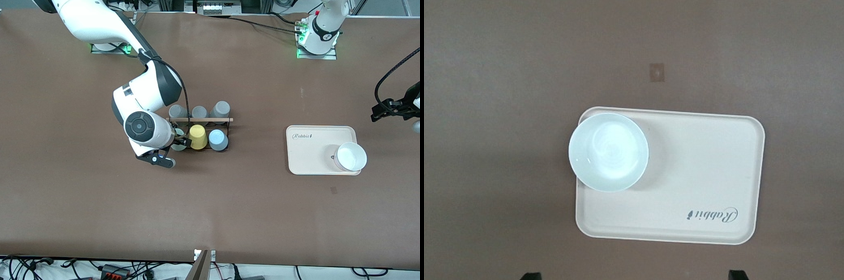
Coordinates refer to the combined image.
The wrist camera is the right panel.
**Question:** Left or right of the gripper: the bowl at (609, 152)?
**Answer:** The side of the gripper that the bowl at (609, 152) is on is the left.

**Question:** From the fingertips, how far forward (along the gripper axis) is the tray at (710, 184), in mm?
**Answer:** The fingertips would draw even with the tray at (710, 184) after a forward move of 369 millimetres.

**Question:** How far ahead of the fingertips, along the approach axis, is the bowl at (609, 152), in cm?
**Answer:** The along-axis distance from the fingertips to the bowl at (609, 152) works out to 34.8 centimetres.

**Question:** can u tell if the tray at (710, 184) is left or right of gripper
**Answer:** To grasp the tray at (710, 184), the jaws have to slide right.

